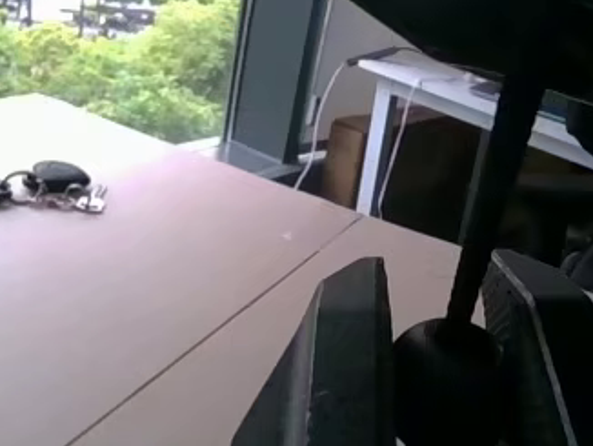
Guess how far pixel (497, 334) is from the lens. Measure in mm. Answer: Roughly 89 mm from the viewpoint.
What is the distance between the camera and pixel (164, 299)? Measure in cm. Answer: It's roughly 46.1 cm from the lens.
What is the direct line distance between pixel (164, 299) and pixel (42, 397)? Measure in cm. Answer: Estimated: 11.5 cm.
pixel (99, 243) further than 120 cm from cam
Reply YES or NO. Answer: NO.
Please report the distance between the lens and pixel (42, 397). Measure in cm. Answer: Looks like 36.0 cm.
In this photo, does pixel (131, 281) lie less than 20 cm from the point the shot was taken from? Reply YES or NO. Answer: NO.
